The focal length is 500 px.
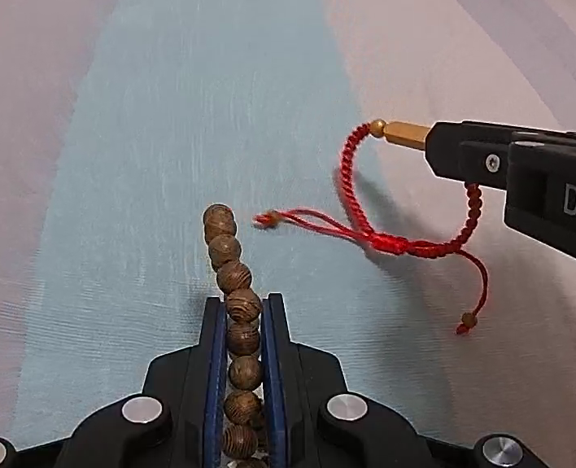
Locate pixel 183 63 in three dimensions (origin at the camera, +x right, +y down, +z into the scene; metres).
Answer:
(-0.057, -0.094, 0.261)

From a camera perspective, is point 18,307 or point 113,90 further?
point 113,90

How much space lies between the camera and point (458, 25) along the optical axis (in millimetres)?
367

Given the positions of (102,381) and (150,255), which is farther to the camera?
(150,255)

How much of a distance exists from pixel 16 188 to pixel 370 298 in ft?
0.49

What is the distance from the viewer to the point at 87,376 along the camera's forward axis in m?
0.15

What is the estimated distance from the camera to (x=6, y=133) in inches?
8.06

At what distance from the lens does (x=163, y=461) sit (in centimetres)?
7.1

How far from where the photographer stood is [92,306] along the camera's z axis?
6.36 inches

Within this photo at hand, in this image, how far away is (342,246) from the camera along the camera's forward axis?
0.20 m

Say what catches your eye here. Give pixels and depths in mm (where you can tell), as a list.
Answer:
- red bracelet [386,223]
- brown wooden bead bracelet [232,279]
- bed sheet [163,28]: 284 mm

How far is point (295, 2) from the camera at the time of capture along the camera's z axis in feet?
1.10

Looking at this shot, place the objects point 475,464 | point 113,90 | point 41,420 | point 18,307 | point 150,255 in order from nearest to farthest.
1. point 475,464
2. point 41,420
3. point 18,307
4. point 150,255
5. point 113,90

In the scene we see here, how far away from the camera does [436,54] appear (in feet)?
1.06

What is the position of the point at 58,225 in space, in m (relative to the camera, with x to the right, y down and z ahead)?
(-0.089, -0.003, 0.179)

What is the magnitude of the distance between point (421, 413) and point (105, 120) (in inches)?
7.32

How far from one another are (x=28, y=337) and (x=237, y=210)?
9.5 centimetres

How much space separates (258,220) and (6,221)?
102 millimetres
